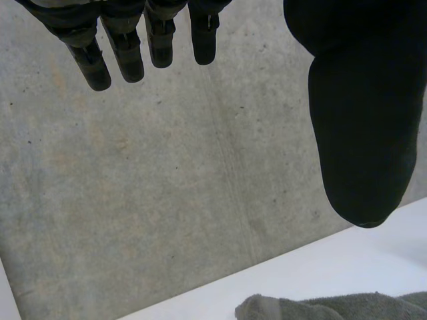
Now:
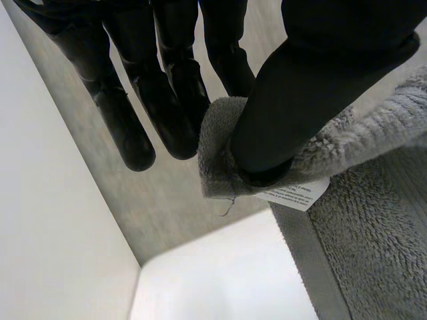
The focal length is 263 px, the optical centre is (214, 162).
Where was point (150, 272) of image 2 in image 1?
out of view
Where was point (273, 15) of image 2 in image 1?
[223, 82]
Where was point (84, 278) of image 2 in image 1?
out of view
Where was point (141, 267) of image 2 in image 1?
out of view
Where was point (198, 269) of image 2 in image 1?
out of view
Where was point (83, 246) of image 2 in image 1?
out of view
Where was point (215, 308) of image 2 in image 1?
out of view
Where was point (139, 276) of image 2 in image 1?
out of view
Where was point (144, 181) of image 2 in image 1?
[61, 243]
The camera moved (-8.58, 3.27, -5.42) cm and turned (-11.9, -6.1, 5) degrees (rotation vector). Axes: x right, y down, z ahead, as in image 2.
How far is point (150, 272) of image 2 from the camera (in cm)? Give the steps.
In image 1: out of view, so can't triangulate
Estimated depth ≈ 70.4 cm
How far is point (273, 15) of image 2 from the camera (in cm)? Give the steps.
In image 1: (223, 82)
Lens distortion: small
With the camera's turn undone = (223, 82) rotated by (11.9, 6.1, -5) degrees = (243, 14)
Disparity in x = 243 - 273 = -30 px
Pixels from centre = 243 - 214 = 29 px
Depth = (focal length * move right - pixels from centre * move ahead) / disparity = (263 * (-8.58) - 29 * (-5.42)) / (-30) = (-2256.54 - (-157.18)) / (-30) = -2099.36 / (-30) = 70.0 cm
